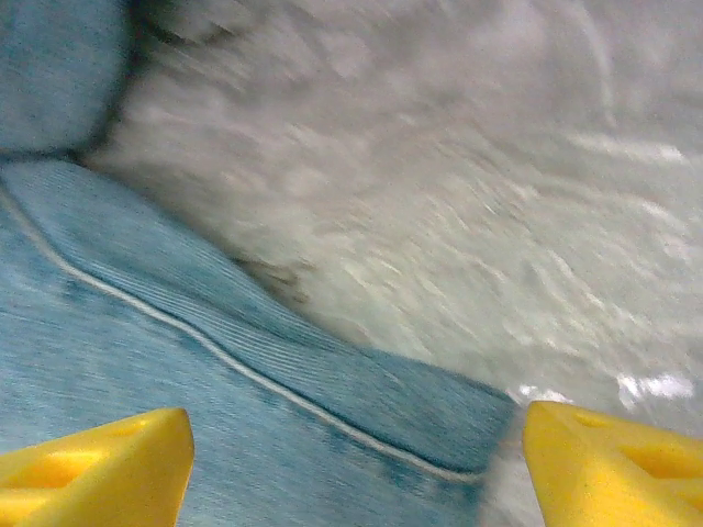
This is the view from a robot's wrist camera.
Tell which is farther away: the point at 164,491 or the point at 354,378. the point at 354,378
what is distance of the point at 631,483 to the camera 6.1 centimeters
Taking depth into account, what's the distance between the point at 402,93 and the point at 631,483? 10.0 centimeters
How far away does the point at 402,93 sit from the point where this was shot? 11.7 centimeters
